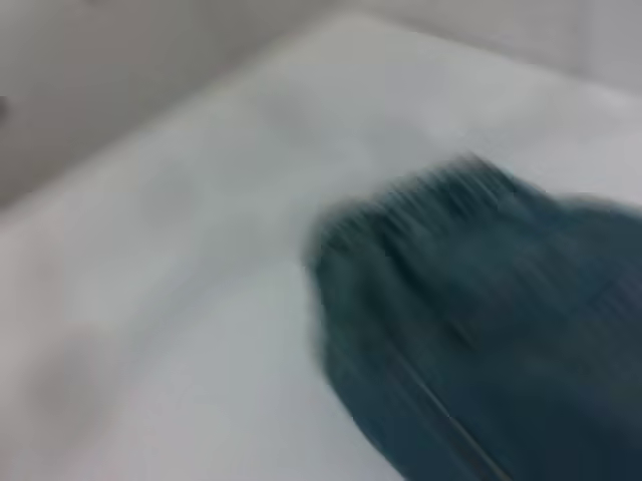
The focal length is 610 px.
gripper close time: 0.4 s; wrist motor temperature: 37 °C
(1) If you measured from the camera, how much farther would point (104,36) be than point (341,122) (mm)?
Solution: 510 millimetres more distance.
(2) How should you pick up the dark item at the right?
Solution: Pinch an edge and lift gently
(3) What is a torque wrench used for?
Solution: Tightening bolts to a set torque
(4) Is point (308,300) more distant from the camera than 700 millimetres? (Y/N)
Solution: N.
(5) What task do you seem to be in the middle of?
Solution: Probably handling or folding fabric
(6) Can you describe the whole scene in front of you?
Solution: A dark bluish-green item that looks like cloth lies on a pale, whitish surface, running out of view at the right. The background behind the surface is greyish. The picture is quite blurry, so fine details are hard to make out.
(7) At what distance from the camera does the white table at (181,301) appear (mm)?
Solution: Its depth is about 461 millimetres.
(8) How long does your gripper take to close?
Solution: 0.4 s
